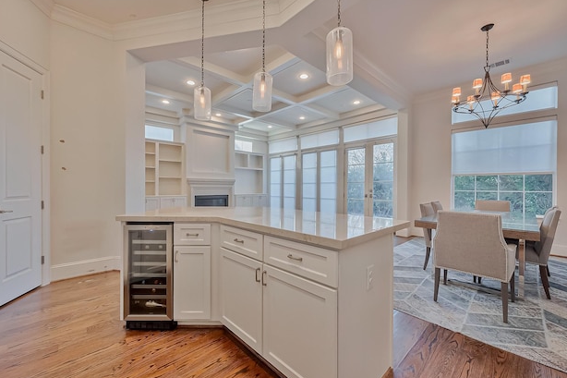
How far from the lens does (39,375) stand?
4.80 feet

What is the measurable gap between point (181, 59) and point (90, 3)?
43.2 inches

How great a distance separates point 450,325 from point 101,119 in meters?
4.31

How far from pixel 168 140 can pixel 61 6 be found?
3440mm

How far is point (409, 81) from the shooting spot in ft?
15.2

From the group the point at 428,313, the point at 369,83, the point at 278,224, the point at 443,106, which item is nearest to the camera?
the point at 278,224

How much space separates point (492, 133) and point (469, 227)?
3.43 meters

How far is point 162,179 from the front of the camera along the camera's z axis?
5942 mm

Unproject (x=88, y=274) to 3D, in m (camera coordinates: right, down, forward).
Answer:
(-2.42, 1.06, 3.02)

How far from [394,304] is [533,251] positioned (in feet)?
5.02

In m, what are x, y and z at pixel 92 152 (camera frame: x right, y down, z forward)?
(-2.39, -0.46, 3.05)

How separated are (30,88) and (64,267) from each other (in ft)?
6.67

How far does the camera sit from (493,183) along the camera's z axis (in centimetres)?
450

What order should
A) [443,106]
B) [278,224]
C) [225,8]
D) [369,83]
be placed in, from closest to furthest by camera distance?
[278,224]
[225,8]
[369,83]
[443,106]

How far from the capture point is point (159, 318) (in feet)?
6.43

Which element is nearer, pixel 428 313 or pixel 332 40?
pixel 332 40

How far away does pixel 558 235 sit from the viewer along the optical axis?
3988 mm

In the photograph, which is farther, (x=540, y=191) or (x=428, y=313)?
(x=540, y=191)

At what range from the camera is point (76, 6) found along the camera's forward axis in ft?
9.07

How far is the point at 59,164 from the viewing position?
2.86 metres

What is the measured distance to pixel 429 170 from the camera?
17.2 feet

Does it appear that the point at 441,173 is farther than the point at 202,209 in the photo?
Yes

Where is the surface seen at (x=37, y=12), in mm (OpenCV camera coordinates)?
(-2675, -1916, 2622)
